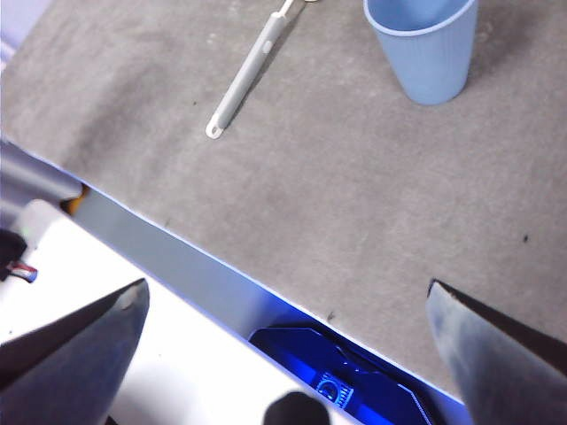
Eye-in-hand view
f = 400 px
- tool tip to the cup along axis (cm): 18.4
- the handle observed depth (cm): 46.1
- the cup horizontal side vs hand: right
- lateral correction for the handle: left
